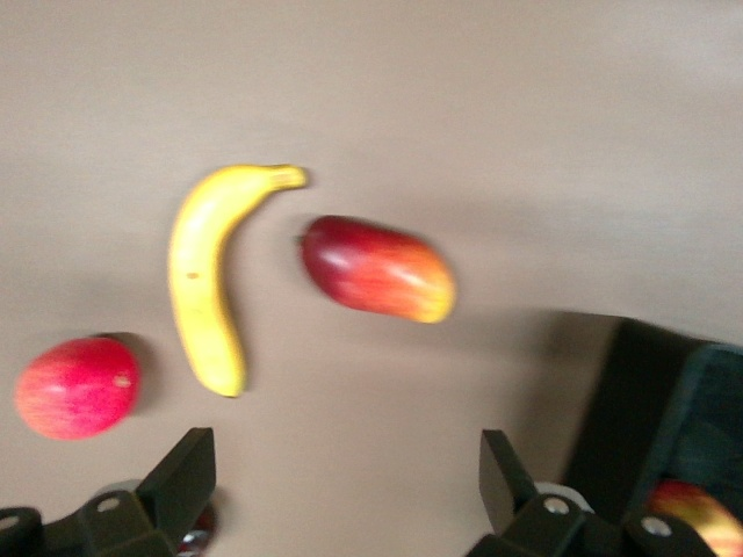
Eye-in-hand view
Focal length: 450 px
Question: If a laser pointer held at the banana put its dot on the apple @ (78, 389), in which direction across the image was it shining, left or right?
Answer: left

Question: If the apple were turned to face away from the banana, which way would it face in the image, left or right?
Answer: left

